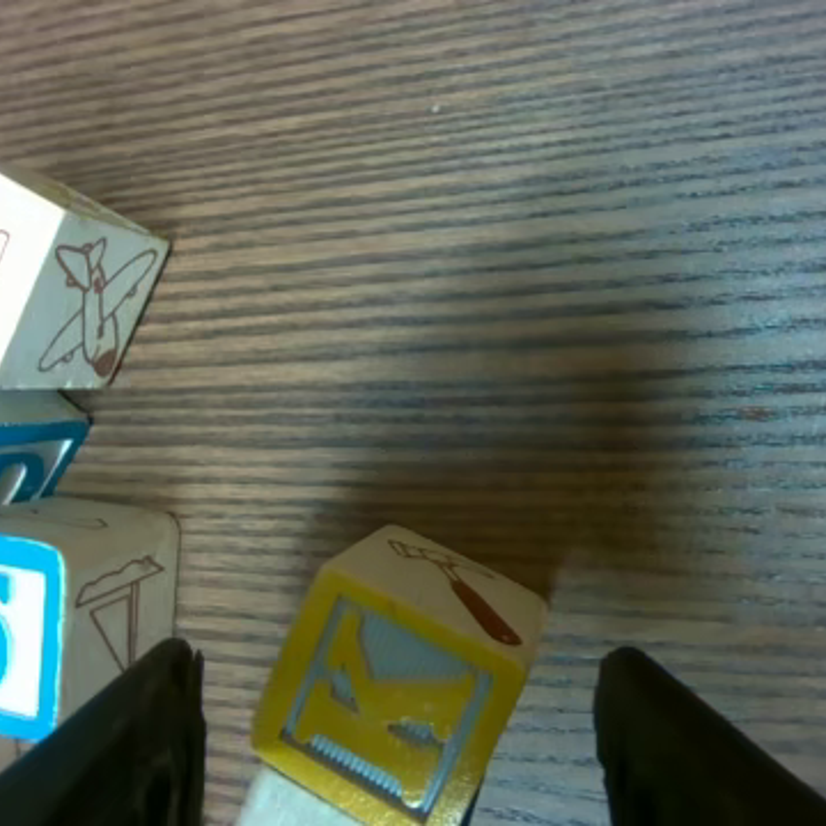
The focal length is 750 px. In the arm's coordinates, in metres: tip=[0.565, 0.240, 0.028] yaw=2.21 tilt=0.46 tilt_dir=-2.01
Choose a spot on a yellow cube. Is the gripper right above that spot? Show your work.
Yellow cube: pixel (407, 657)
Spot straight below the gripper: (415, 683)
Offset right in the image ≈ -0.001 m
Offset up in the image ≈ 0.003 m
Image right, in the arm's axes = (cos(yaw), sin(yaw)) = (cos(2.21), sin(2.21)) = (-0.597, 0.803)
Image up, in the arm's axes = (-sin(yaw), cos(yaw)) = (-0.803, -0.597)
Move = offset right × image right + offset up × image up = -0.001 × (-0.597, 0.803) + 0.003 × (-0.803, -0.597) = (-0.002, -0.003) m
Goal = tip + move = (0.565, 0.240) + (-0.002, -0.003) = (0.563, 0.237) m
Distance to move = √((-0.002)² + (-0.003)²) = 0.004 m
Lined up (within 0.02 m)? 0.004 < 0.02, so yes
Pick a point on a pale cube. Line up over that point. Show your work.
Pale cube: pixel (40, 577)
Spot straight below the gripper: (415, 683)
Offset right in the image ≈ -0.058 m
Offset up in the image ≈ 0.009 m
Image right, in the arm's axes = (cos(yaw), sin(yaw)) = (cos(2.21), sin(2.21)) = (-0.597, 0.803)
Image up, in the arm's axes = (-sin(yaw), cos(yaw)) = (-0.803, -0.597)
Move = offset right × image right + offset up × image up = -0.058 × (-0.597, 0.803) + 0.009 × (-0.803, -0.597) = (0.027, -0.052) m
Goal = tip + move = (0.565, 0.240) + (0.027, -0.052) = (0.592, 0.188) m
Distance to move = √(0.027² + (-0.052)²) = 0.059 m
Lined up already (within 0.02 m)? 0.059 ≥ 0.02, so no
